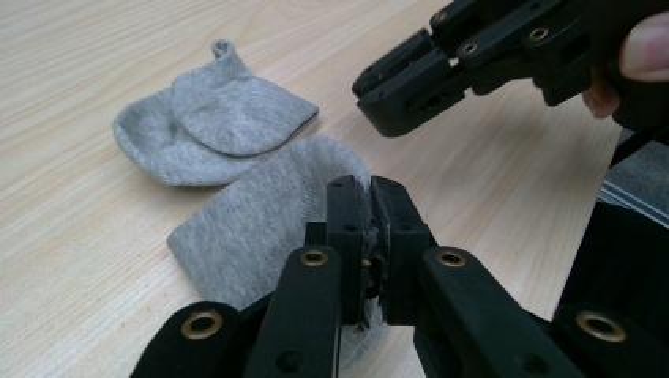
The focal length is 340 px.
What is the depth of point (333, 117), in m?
0.209
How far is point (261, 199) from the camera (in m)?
0.126
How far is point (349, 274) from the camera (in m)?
0.079
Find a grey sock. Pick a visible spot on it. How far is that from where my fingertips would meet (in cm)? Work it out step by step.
Where the fingertips would meet: pixel (363, 211), depth ≈ 11.4 cm
Grey sock: pixel (232, 244), depth ≈ 12.5 cm
Forward = object depth - fingertip depth = 12.5 - 11.4 = 1.1 cm
Right of the fingertips ≈ -4.7 cm
Down from the fingertips ≈ 1.3 cm
Straight-line distance = √(forward² + right² + down²) = √(1.1² + (-4.7)² + 1.3²) = 5.0 cm
